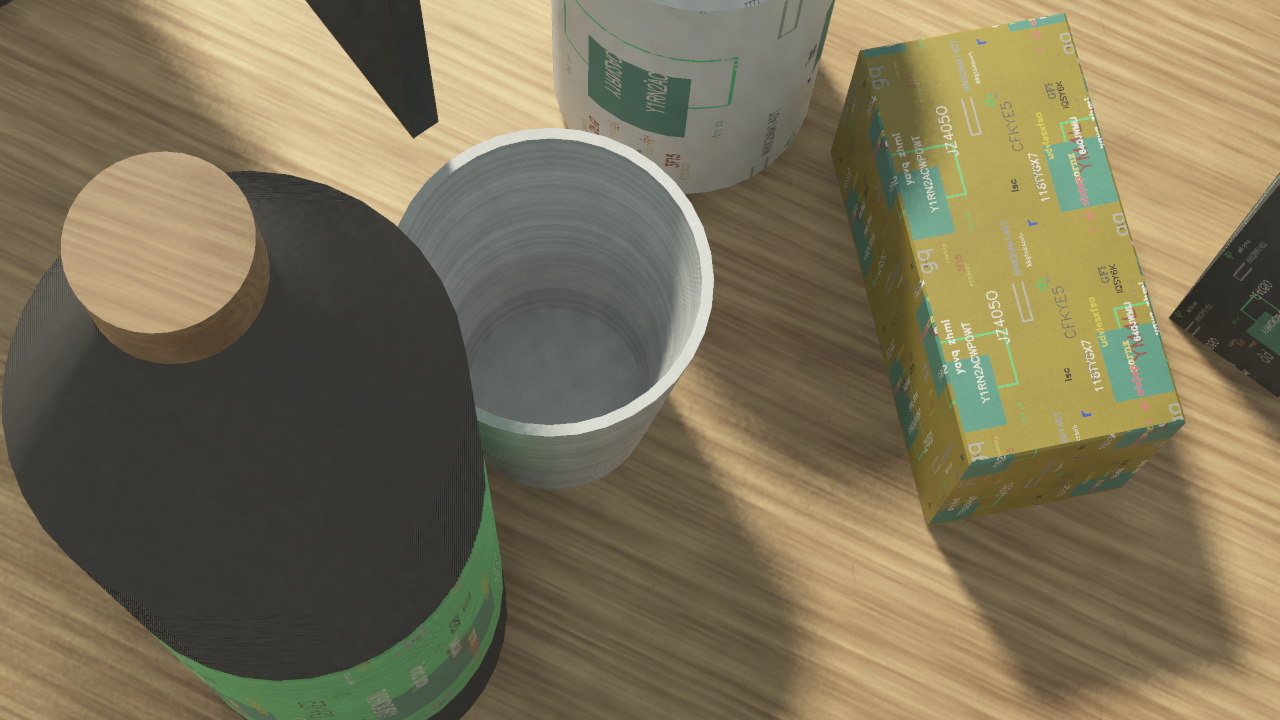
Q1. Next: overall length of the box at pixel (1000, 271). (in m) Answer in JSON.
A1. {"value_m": 0.140}

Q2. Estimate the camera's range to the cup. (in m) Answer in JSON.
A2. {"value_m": 0.644}

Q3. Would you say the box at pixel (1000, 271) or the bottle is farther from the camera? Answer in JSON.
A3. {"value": "box"}

